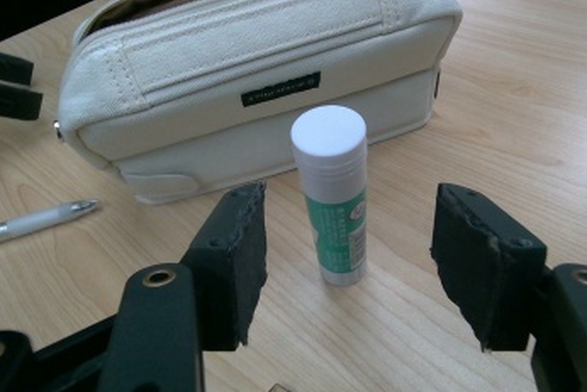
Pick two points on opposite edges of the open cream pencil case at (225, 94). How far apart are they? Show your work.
Actual size ≈ 21.0 cm
Endpoints: (60, 94), (436, 94)
Size in pixels = 436 - 60 = 376 px
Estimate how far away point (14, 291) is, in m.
0.208
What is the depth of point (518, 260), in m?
0.069
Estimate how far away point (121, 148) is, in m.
0.186
